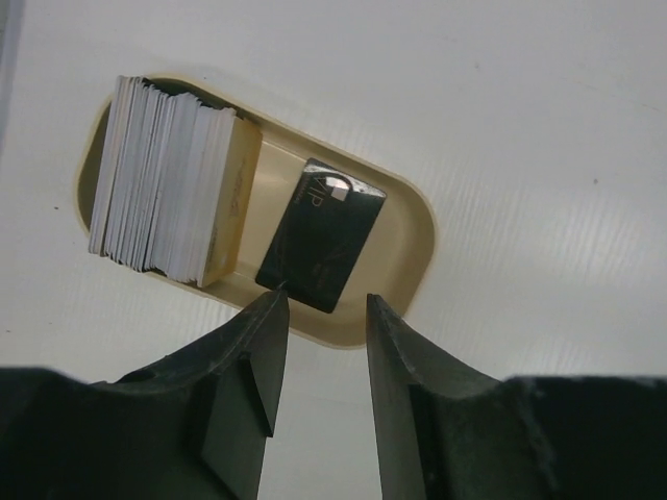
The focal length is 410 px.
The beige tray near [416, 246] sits 26 centimeters from the camera.
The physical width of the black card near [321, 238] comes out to 5 centimeters.
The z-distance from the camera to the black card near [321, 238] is 26 centimeters.
